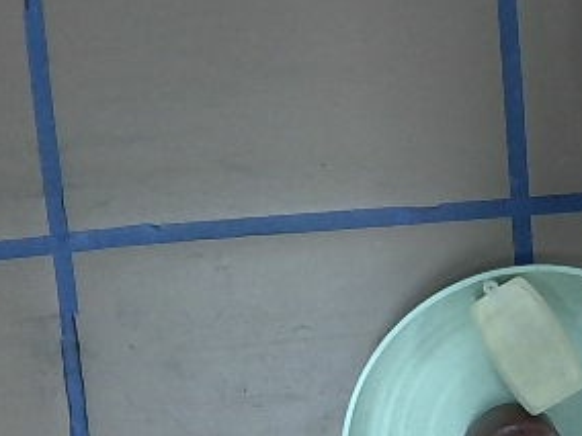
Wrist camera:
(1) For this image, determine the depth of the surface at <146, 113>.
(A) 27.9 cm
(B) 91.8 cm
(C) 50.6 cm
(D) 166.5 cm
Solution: C
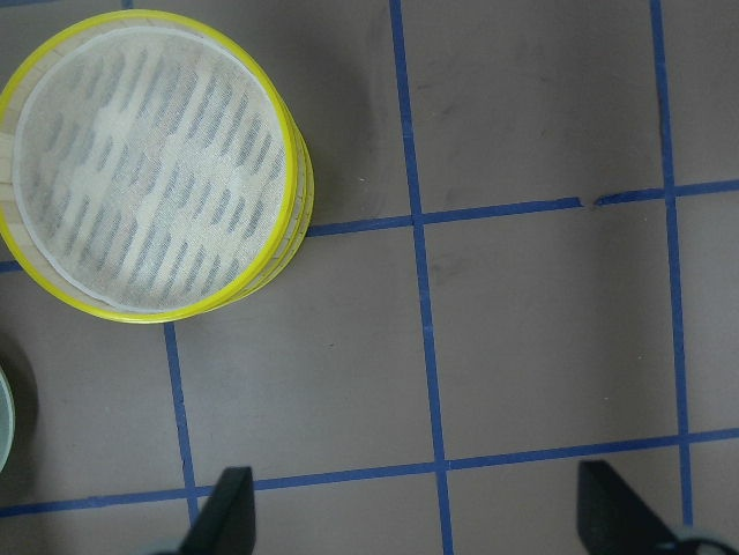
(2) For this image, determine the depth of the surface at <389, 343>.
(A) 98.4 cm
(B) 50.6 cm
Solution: B
